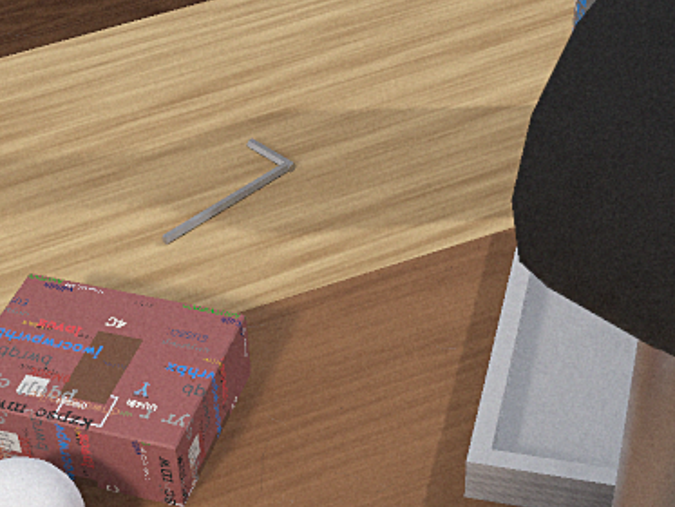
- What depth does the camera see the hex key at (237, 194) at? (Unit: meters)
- 0.635 m
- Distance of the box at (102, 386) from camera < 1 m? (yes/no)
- yes
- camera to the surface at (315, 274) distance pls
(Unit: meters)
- 0.600 m
